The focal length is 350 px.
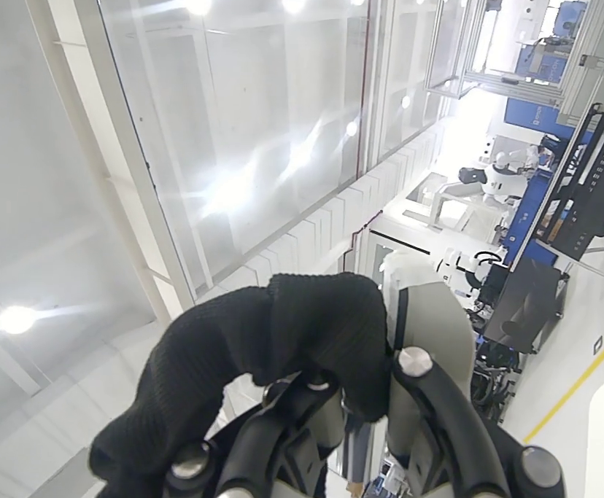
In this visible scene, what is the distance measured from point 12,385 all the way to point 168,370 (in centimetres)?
441.0

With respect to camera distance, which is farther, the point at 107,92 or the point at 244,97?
the point at 244,97

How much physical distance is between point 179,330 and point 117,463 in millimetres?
33

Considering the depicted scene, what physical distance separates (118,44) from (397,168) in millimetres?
3900

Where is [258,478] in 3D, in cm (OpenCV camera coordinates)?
(-0.8, 4.5, 6.5)

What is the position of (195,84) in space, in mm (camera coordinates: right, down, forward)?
(-960, -1551, 3523)

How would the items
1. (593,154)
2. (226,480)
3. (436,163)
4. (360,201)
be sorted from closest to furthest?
(226,480) → (593,154) → (360,201) → (436,163)

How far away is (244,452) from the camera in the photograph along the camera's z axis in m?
0.072

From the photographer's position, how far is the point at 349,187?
503.4cm

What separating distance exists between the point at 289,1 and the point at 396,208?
3270mm

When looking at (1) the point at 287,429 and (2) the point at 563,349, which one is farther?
(2) the point at 563,349

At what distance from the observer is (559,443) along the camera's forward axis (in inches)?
79.94

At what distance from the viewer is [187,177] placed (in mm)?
3696

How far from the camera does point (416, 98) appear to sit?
5538 mm

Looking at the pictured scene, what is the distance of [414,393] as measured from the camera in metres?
0.079

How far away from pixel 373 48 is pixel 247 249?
3.106 metres

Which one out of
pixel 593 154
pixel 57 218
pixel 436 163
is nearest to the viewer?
pixel 593 154

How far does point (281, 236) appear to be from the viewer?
4.614m

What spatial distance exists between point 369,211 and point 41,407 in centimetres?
455.0

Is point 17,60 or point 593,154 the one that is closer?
point 593,154

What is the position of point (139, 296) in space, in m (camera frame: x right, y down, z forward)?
(-1.711, 0.512, 3.949)

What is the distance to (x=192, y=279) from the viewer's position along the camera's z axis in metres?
3.954

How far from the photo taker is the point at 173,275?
3.499m
